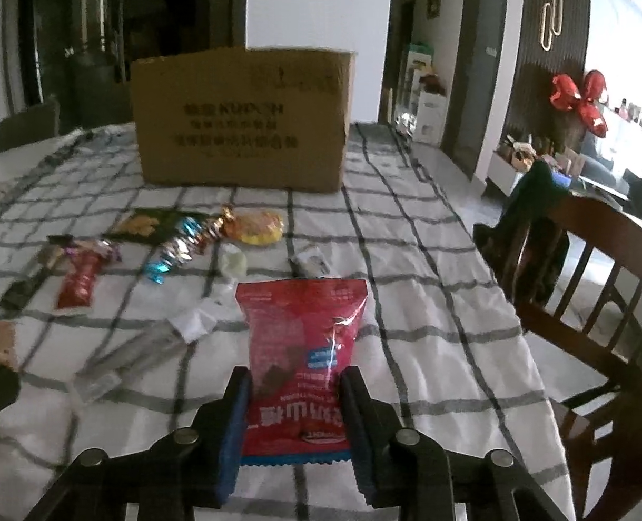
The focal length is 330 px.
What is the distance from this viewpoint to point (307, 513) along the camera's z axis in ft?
0.351

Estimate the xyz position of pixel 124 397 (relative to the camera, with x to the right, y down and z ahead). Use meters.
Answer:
(-0.104, 0.071, 0.138)

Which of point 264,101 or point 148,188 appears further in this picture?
point 148,188

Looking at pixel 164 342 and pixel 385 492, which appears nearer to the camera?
pixel 385 492

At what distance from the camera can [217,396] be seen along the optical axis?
0.149 meters

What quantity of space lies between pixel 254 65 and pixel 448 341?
0.910ft

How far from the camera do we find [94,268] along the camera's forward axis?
20.0 cm

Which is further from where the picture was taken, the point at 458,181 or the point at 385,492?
the point at 458,181

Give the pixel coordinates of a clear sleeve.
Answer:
(144,352)

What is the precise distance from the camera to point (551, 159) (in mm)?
1849

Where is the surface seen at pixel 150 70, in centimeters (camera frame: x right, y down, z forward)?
(-16.5, -19.8, 25.4)

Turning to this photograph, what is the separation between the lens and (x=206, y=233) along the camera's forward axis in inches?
9.78

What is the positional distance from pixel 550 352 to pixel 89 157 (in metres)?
1.654

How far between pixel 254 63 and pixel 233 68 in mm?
20

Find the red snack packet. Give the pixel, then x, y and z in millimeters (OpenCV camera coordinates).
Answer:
(304,352), at (-6, 32, 112)

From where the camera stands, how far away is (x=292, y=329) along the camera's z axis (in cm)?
12.0

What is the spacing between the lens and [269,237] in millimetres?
254

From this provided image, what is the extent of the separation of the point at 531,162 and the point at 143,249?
229.6cm

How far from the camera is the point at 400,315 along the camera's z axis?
0.208m
